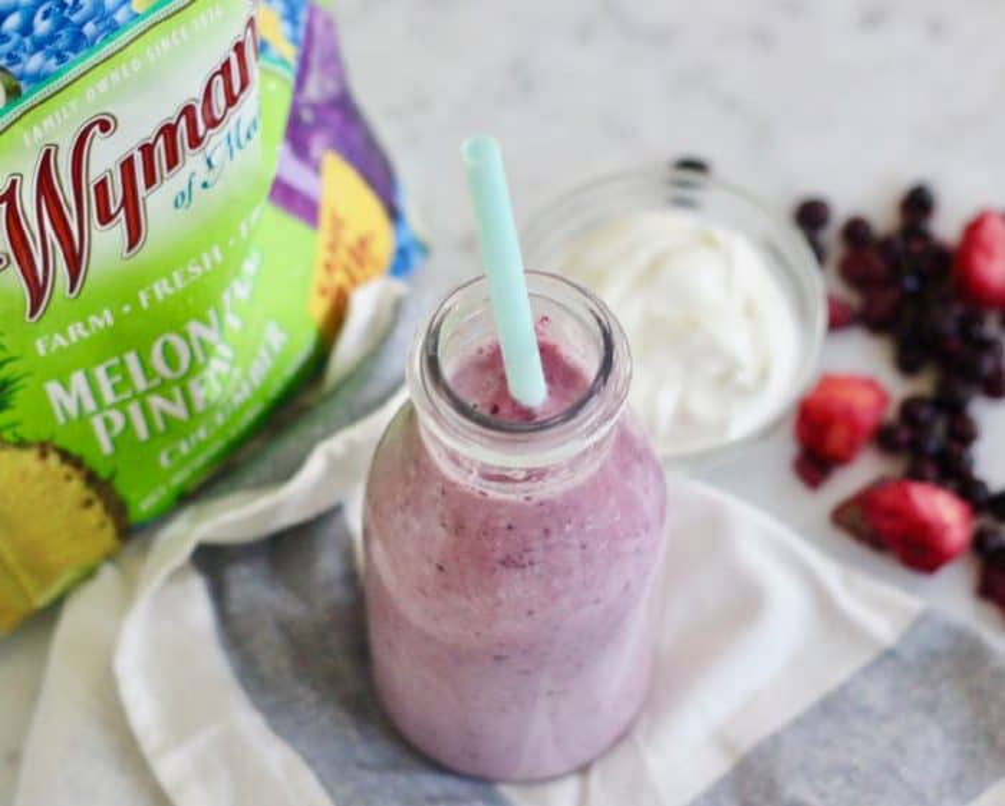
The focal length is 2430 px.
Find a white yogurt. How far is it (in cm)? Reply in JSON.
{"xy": [691, 325], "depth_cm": 68.0}
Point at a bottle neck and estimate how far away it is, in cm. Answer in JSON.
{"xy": [506, 436], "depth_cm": 52.0}
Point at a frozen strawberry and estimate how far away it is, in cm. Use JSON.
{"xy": [909, 522], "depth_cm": 65.3}
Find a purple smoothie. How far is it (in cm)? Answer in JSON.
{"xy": [511, 586], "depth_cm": 55.2}
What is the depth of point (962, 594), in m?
0.659
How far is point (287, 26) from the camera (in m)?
0.618
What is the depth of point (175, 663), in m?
0.631
